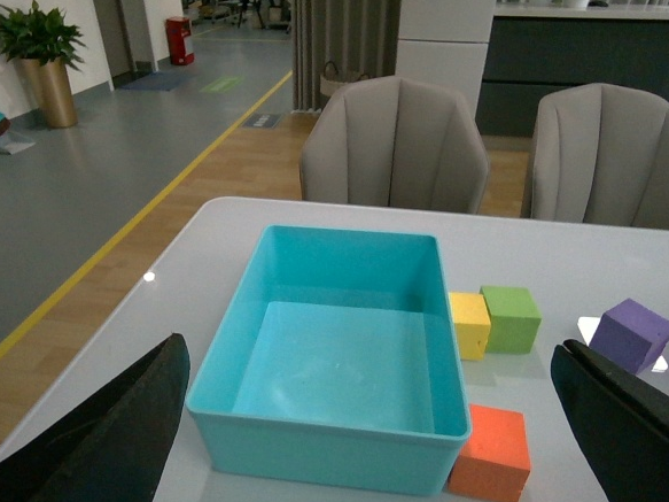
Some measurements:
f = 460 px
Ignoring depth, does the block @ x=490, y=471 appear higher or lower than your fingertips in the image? lower
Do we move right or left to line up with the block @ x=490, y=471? right
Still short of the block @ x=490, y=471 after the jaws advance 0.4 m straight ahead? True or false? false
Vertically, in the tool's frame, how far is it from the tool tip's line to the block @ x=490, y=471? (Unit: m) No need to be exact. 0.29 m down
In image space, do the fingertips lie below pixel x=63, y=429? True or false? false
